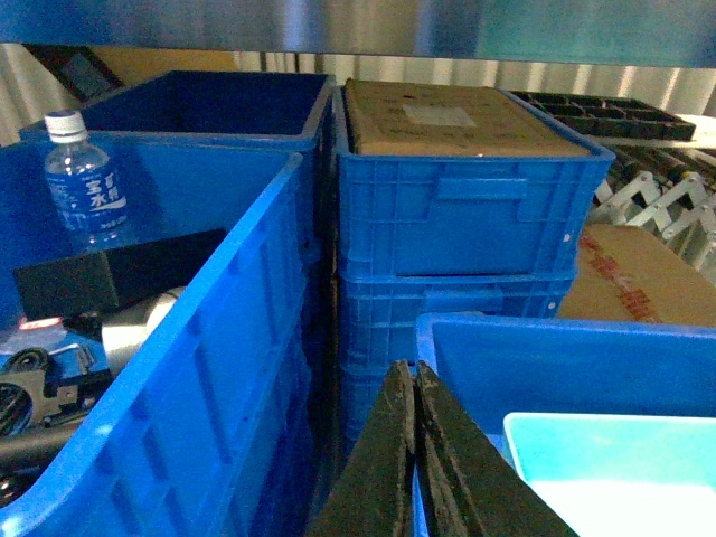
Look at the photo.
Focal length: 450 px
> how far away is the blue label at pixel column 84, row 185 from the camera in this shot
A: 7.5 cm B: 45.7 cm C: 25.0 cm D: 13.6 cm
B: 45.7 cm
> depth from camera for the spot at column 470, row 365
A: 10.9 cm B: 23.6 cm C: 50.7 cm D: 5.1 cm
C: 50.7 cm
> How much distance separates the camera from the spot at column 429, row 161?
A: 50.9 cm B: 24.6 cm
A: 50.9 cm
